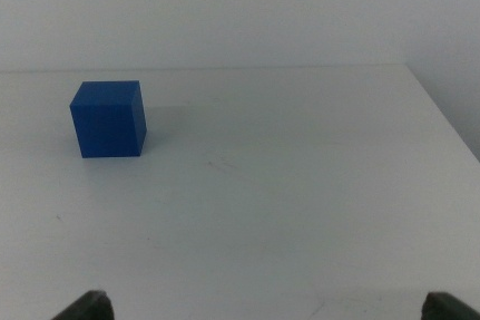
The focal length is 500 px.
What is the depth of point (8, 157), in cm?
45.7
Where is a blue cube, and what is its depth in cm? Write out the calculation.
Pixel: (109, 119)
Edge pixels: (107, 82), (109, 157)
Size in the image = sqrt((109 - 107)^2 + (157 - 82)^2) = 75 px
Actual size: about 6.7 cm
Depth = focal length * actual size / size in the image = 500 * 6.7 / 75 = 44.7 cm
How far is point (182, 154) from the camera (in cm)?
46.3
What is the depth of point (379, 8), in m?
0.59
